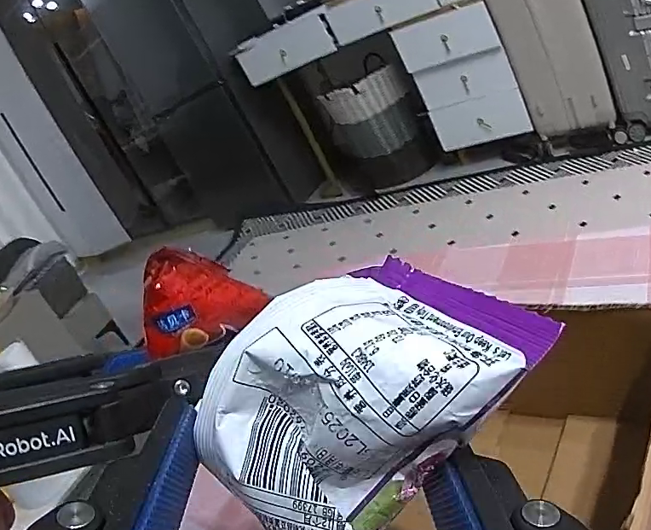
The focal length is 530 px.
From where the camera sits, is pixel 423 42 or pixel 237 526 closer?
pixel 237 526

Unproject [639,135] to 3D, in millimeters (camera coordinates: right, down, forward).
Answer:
(1265, -532, 1792)

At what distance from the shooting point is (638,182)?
1574mm

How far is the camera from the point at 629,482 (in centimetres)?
27.3

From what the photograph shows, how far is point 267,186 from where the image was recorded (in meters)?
3.01

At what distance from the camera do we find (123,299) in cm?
313.2

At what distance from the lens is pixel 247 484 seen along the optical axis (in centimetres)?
10.0

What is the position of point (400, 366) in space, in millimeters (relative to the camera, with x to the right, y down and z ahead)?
(14, 18, 92)

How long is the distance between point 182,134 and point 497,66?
1916 millimetres

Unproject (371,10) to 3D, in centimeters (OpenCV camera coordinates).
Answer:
(21.4, -115.3, 217.5)

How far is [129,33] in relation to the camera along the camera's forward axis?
9.103ft

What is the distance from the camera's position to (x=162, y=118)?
3.08 meters

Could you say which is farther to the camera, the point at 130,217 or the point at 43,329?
the point at 130,217

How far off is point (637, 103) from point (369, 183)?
1.38 metres

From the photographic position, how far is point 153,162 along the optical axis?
3.57 meters

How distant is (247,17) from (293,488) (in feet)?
10.38

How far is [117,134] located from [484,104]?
2.65 metres

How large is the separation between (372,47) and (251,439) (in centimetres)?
261.3

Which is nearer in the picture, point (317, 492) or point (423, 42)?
point (317, 492)

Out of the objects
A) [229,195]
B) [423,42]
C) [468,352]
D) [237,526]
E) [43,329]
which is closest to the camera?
[468,352]

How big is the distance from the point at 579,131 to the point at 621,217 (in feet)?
2.22

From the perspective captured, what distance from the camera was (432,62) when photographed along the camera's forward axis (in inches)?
84.51

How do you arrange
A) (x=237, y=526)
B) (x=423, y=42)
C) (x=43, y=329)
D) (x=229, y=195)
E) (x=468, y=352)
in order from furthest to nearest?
(x=229, y=195)
(x=423, y=42)
(x=43, y=329)
(x=237, y=526)
(x=468, y=352)
